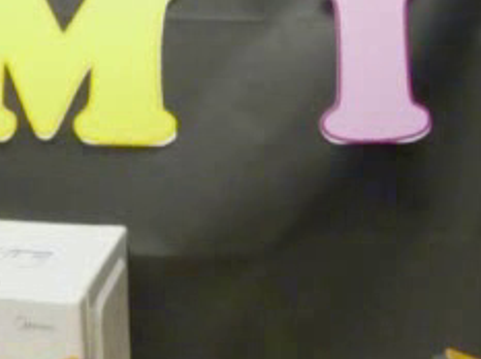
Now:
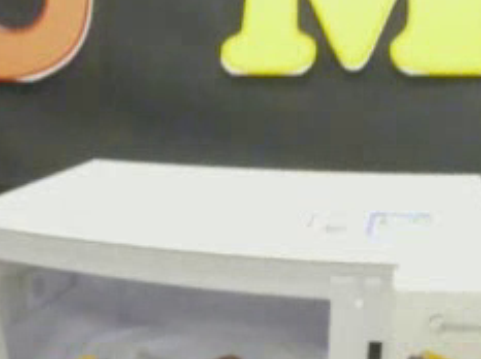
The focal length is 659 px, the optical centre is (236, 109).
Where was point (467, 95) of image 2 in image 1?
[137, 162]
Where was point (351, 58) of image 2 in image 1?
[43, 130]
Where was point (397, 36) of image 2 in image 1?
[80, 112]
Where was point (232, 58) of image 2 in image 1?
out of view
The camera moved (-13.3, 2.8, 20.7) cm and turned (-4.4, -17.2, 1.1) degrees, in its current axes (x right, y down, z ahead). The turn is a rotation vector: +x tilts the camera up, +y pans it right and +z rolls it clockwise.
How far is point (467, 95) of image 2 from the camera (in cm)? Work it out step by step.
Same point in image 1: (137, 162)
Lens distortion: too large to triangulate
Depth ≈ 74.4 cm
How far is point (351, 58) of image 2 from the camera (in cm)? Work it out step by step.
Same point in image 1: (43, 130)
Lens distortion: too large to triangulate
Depth ≈ 78.0 cm
